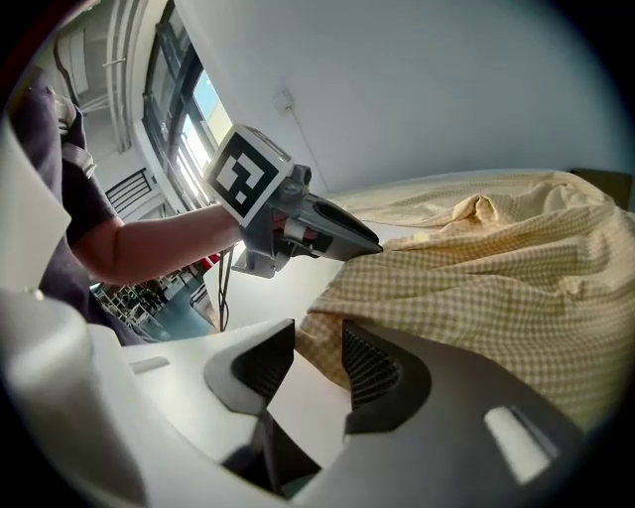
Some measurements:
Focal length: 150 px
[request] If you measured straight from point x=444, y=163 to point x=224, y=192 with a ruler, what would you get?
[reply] It comes to 64.1 centimetres.
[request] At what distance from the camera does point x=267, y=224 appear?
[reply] Estimated at 12.3 centimetres.
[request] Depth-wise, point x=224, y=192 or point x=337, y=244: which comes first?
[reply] Point x=224, y=192 sits closer.
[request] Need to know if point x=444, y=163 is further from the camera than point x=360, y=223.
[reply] yes
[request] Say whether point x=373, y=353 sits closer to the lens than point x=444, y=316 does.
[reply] yes
